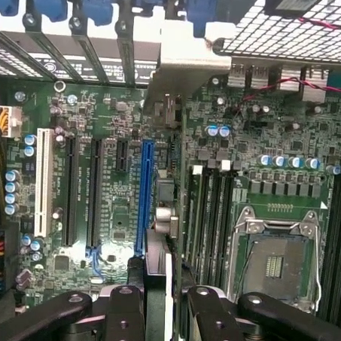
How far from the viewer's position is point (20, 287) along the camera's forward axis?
23.0 centimetres

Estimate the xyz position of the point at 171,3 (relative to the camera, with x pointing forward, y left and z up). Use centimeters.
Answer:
(12.5, 0.0, 7.0)

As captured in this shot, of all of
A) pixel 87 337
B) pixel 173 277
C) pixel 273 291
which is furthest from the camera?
pixel 273 291

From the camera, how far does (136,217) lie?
248 mm

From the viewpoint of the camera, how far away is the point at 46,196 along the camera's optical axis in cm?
22.7

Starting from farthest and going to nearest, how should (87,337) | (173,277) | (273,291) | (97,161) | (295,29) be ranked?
(273,291) > (97,161) > (295,29) > (173,277) > (87,337)

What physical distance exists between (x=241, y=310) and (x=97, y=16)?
0.124 metres

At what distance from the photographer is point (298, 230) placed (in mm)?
262

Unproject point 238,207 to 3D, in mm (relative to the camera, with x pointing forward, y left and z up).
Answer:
(256, -57, -31)

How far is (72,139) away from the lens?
22.8 cm

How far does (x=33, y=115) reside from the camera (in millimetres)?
232

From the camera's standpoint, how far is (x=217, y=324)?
8.5 centimetres

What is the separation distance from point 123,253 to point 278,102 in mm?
180

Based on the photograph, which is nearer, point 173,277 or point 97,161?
point 173,277

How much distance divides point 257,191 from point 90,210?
138 mm

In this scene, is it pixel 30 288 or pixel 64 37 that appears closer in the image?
pixel 64 37

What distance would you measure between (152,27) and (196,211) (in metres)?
0.155

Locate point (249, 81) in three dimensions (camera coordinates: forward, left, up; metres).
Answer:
(0.236, -0.061, 0.069)

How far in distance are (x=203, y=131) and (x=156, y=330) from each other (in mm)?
165

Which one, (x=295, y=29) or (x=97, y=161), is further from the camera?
(x=97, y=161)

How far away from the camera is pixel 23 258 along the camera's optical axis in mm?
238

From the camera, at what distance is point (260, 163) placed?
0.821ft

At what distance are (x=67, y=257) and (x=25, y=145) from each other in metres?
0.100
